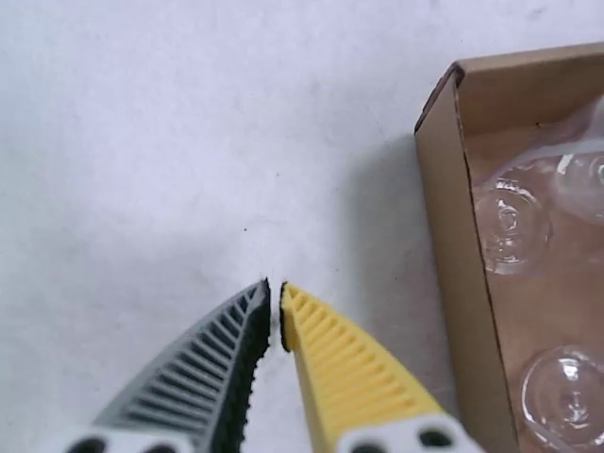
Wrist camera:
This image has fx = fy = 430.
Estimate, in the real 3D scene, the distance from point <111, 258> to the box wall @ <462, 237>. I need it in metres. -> Approximately 0.128m.
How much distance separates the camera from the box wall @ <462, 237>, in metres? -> Approximately 0.131m.
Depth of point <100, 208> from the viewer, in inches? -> Approximately 6.6in.
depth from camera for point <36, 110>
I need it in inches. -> Approximately 6.9in.
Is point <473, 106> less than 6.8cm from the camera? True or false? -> False.
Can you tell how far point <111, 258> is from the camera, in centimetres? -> Approximately 16.5cm.
